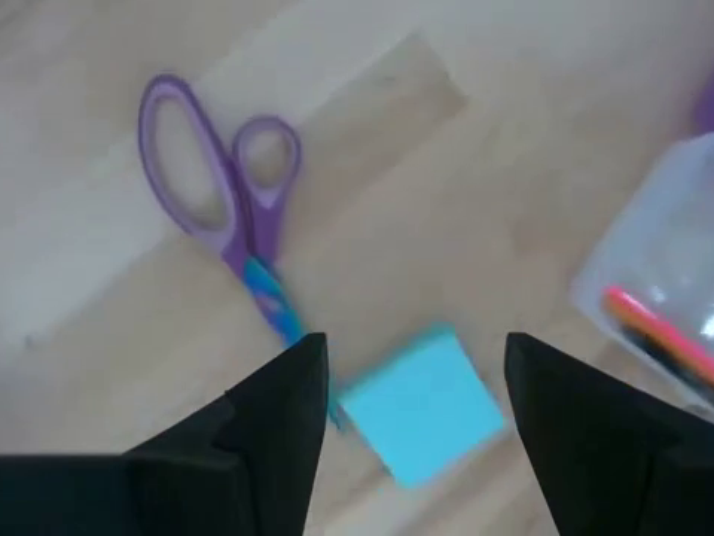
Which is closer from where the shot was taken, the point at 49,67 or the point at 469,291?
the point at 49,67

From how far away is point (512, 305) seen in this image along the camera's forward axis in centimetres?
29.6

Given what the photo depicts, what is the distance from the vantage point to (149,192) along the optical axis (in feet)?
0.792

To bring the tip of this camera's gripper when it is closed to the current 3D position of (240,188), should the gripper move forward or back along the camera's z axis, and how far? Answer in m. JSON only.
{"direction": "forward", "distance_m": 0.137}

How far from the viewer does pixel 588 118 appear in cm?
28.2

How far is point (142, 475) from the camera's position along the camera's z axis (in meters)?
0.038

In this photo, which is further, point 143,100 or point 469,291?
point 469,291

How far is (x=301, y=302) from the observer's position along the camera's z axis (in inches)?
10.54

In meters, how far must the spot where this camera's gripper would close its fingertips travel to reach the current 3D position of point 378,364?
0.180

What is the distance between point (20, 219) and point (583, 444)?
256 mm

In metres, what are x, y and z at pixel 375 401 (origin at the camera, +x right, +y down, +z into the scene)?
(0.011, 0.077, 0.276)

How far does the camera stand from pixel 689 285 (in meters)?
0.319

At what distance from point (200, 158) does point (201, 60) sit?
46 mm

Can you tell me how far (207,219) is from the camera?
250 mm

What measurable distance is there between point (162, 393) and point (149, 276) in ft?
0.213

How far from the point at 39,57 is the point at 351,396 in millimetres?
225

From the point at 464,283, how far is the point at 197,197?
157mm

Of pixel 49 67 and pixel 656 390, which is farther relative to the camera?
pixel 656 390

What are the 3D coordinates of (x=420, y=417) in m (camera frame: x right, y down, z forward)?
(0.038, 0.089, 0.284)

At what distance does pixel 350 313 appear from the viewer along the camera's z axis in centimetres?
27.5

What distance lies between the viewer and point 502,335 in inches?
11.76

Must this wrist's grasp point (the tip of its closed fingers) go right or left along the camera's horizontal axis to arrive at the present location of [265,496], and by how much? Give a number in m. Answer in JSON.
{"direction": "left", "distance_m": 0.027}

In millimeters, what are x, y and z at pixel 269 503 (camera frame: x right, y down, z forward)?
(-12, 33, 68)

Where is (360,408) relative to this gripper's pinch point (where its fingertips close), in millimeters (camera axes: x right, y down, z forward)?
(-12, 60, 166)

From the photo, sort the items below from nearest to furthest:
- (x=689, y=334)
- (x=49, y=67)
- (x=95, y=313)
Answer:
(x=49, y=67), (x=95, y=313), (x=689, y=334)

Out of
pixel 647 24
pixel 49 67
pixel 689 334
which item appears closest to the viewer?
pixel 49 67
